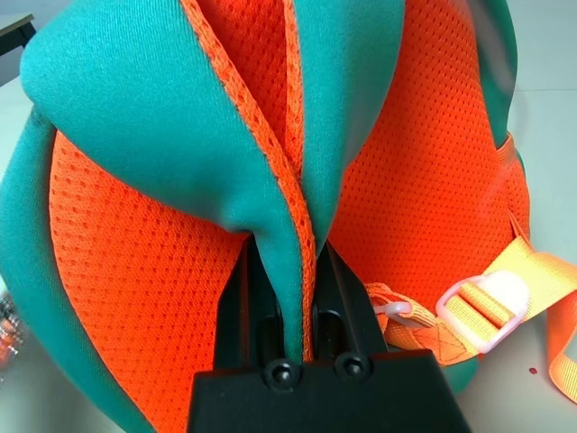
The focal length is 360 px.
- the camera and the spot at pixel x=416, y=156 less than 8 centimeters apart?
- Nope.
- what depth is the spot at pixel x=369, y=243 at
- 16.4 centimeters.
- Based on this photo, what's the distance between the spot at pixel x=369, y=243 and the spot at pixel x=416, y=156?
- 4.4 centimeters.
